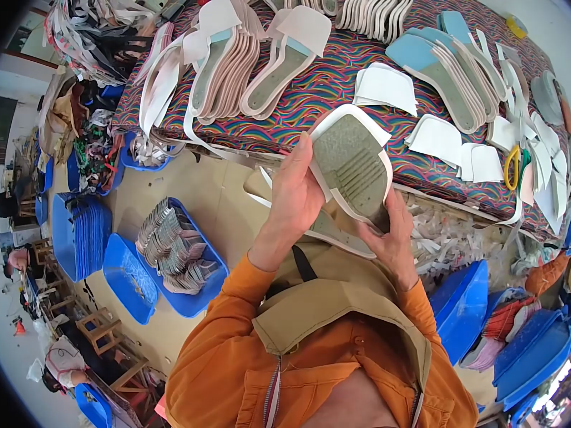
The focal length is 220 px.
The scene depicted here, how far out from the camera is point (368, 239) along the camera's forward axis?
0.306 metres

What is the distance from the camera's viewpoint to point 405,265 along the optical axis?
31.7 centimetres

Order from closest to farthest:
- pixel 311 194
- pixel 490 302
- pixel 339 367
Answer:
pixel 339 367 → pixel 311 194 → pixel 490 302

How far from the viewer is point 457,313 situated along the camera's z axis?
0.941 m

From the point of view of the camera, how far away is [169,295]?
117.2 centimetres

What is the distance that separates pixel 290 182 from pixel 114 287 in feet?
6.415

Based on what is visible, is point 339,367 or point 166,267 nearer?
point 339,367

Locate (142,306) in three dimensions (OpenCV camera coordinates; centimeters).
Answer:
(-115.7, 73.4, 137.4)

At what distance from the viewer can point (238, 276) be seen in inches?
13.90

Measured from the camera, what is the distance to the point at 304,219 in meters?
0.276

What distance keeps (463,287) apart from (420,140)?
80.1 centimetres

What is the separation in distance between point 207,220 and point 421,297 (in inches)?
45.93

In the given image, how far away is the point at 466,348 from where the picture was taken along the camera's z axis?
2.542 ft

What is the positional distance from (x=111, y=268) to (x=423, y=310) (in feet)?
6.710

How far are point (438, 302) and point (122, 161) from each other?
1.988 metres

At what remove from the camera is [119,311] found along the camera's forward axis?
1735 millimetres

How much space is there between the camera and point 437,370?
0.171 m

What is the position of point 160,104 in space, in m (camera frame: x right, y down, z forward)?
(-0.306, -0.260, 0.416)

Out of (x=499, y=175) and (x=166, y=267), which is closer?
(x=499, y=175)

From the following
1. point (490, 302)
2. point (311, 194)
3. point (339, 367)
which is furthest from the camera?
point (490, 302)

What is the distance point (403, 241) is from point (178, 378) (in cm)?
32.8

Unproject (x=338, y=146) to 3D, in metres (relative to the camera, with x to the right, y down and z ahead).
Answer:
(0.059, -0.076, 0.235)
